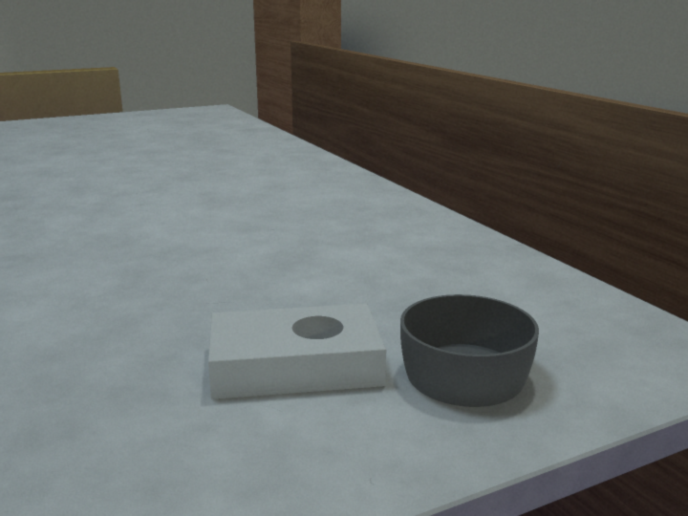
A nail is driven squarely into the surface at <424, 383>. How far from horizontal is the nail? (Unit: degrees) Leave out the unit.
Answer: 13
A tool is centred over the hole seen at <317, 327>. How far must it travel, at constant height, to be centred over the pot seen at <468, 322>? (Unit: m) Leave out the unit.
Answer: 0.11
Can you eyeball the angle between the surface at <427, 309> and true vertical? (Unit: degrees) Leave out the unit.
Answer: 2
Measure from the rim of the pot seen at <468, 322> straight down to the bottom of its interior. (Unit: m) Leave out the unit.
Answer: 0.04
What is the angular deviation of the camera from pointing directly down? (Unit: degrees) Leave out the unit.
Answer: 69
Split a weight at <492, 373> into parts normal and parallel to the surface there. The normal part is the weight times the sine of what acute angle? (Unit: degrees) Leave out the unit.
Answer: 5
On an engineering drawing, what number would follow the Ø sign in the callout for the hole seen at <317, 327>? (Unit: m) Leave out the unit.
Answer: 0.04
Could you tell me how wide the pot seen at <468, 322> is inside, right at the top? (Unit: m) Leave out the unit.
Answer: 0.10
